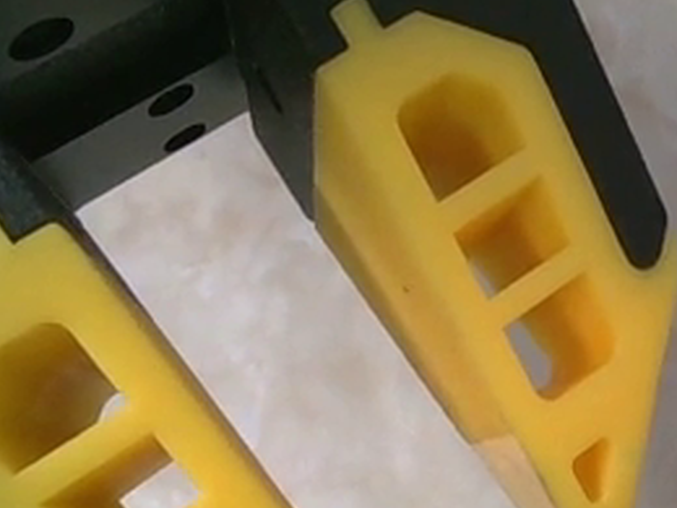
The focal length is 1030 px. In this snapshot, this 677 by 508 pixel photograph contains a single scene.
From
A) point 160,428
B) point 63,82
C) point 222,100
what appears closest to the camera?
point 160,428

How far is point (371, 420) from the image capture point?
27.5 cm

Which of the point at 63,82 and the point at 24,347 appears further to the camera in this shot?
the point at 63,82

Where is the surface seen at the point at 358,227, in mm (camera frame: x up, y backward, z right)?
(3, -120, 3)

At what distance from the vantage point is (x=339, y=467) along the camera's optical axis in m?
0.271

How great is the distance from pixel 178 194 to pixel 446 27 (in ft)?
0.763

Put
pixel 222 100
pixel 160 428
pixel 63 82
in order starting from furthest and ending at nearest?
pixel 222 100 > pixel 63 82 > pixel 160 428

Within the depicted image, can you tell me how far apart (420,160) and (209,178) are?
220mm

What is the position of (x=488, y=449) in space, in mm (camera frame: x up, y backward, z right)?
(-23, -120, 18)

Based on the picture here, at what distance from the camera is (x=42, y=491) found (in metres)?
0.094

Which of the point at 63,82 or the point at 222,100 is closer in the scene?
the point at 63,82

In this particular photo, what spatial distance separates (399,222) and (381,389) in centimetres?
18.4

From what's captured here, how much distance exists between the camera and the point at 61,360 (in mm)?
102

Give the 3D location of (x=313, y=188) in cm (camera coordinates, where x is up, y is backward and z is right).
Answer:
(0.8, -13.4, -0.3)

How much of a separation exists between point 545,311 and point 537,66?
28mm

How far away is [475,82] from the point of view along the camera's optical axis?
100 millimetres

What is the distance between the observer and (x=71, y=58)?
11.7 centimetres

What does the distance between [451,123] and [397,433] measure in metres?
0.176

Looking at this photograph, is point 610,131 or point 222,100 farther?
point 222,100

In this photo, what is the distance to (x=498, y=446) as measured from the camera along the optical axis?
0.115 metres

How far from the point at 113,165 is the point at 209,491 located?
0.061 metres

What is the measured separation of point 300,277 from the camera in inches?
11.86

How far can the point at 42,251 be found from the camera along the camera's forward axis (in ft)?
0.306
